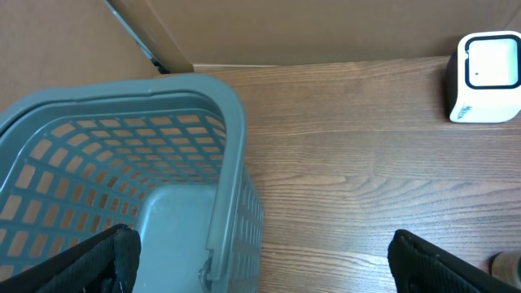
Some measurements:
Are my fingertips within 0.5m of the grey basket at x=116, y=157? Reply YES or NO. YES.
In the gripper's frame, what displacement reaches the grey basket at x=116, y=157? Left: 0.219m, down: 0.117m, forward: 0.281m.
